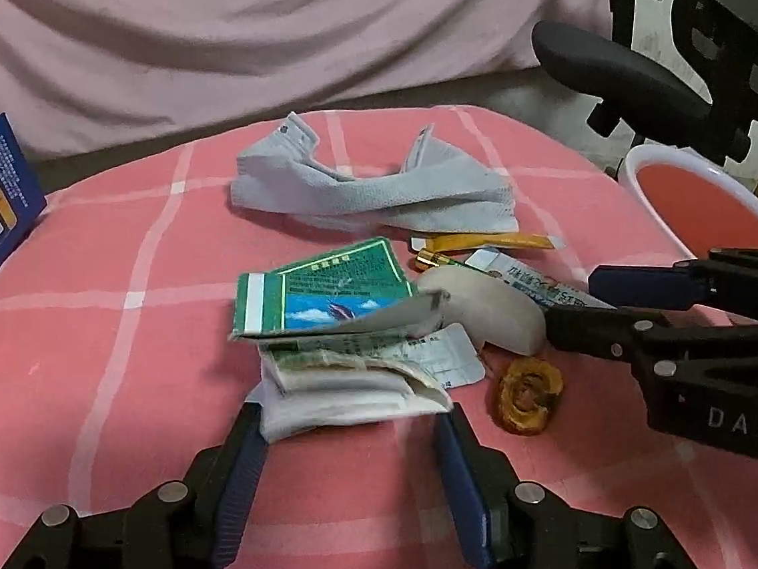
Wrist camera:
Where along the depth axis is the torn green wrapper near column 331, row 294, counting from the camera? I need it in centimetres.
13.4
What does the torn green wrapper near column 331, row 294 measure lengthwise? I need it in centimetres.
6.1
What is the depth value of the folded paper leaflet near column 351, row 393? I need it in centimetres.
11.2
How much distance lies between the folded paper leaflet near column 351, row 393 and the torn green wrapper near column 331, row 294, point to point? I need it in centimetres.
3.6
